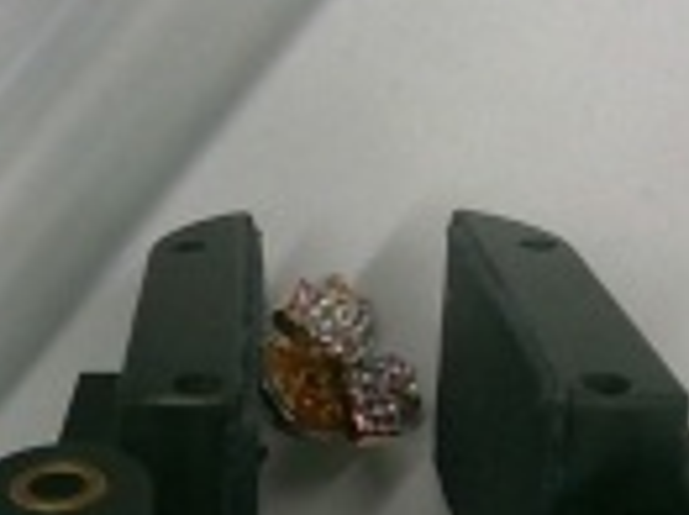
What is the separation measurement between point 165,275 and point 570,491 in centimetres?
3.6

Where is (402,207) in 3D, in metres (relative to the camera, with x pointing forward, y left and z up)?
(0.114, -0.005, 0.005)

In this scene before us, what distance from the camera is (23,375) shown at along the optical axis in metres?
0.109

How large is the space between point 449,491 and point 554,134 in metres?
0.037

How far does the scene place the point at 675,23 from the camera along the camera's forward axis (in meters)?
0.118

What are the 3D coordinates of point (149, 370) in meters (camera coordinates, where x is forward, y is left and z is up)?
(0.078, 0.014, -0.008)

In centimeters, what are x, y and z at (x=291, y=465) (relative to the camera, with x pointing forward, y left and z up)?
(10.9, 0.5, -2.0)

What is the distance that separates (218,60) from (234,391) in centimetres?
4.8

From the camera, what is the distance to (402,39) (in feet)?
0.382

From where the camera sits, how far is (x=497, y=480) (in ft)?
0.284

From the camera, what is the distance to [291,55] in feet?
0.379

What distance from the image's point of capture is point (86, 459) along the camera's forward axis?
72 millimetres

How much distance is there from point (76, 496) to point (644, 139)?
2.78 inches

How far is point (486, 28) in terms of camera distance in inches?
4.61

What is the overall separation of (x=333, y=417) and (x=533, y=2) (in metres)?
0.046

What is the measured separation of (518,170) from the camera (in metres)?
0.115

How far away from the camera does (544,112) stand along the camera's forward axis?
0.116m
